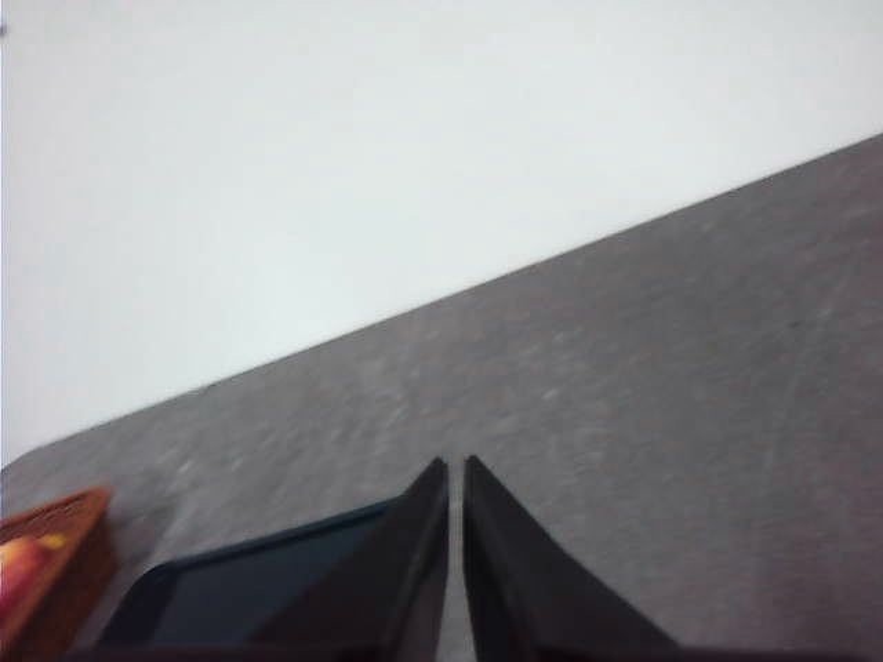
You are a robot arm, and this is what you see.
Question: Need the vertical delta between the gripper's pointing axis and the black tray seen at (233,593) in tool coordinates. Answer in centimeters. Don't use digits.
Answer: Down: twenty-seven centimetres.

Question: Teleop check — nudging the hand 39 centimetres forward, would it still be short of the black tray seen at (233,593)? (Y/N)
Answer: N.

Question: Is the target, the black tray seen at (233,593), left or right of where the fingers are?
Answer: Left.

